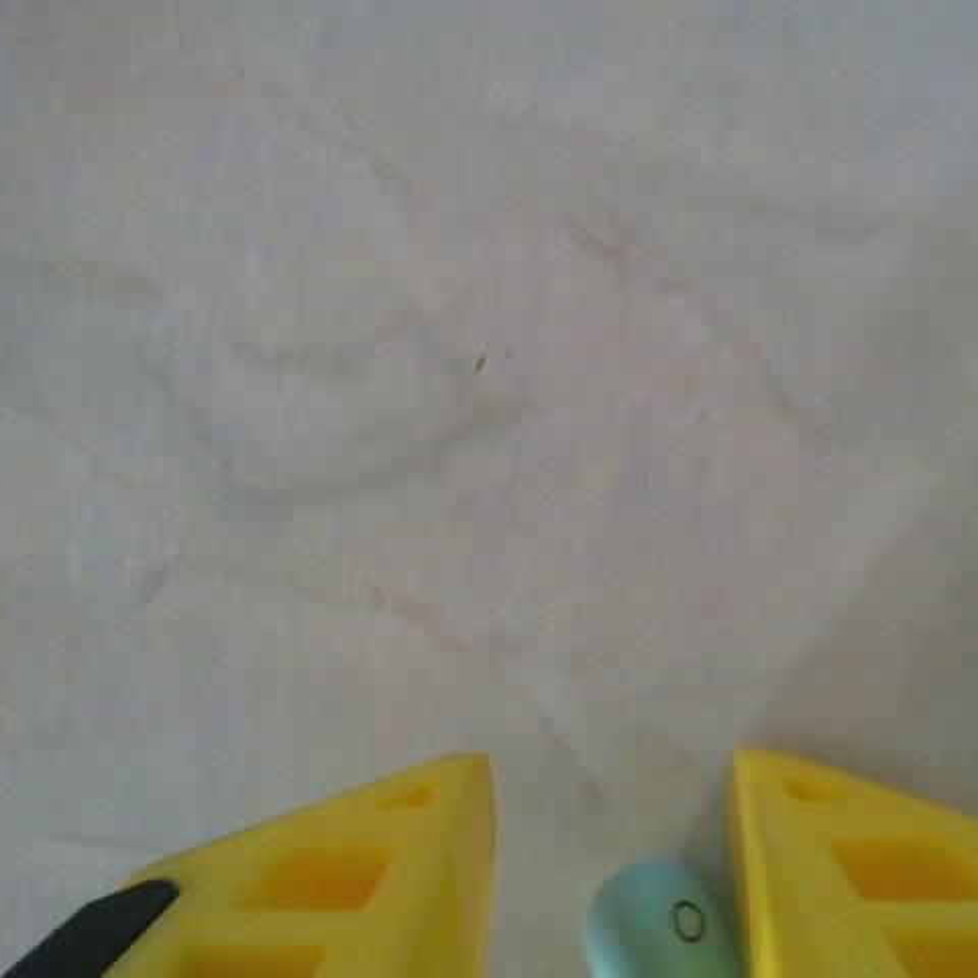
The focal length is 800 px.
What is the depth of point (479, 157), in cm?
13.4
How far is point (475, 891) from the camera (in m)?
0.083
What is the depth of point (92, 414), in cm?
17.1
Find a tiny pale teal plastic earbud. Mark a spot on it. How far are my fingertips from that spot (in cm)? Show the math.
Where the fingertips would meet: pixel (606, 793), depth ≈ 9.3 cm
Tiny pale teal plastic earbud: pixel (655, 926), depth ≈ 9.0 cm
Ahead = object depth - fingertip depth = 9.0 - 9.3 = -0.3 cm
Right of the fingertips ≈ 0.5 cm
Down from the fingertips ≈ 1.4 cm
Straight-line distance = sqrt(ahead^2 + right^2 + down^2) = sqrt((-0.3)^2 + 0.5^2 + 1.4^2) = 1.5 cm
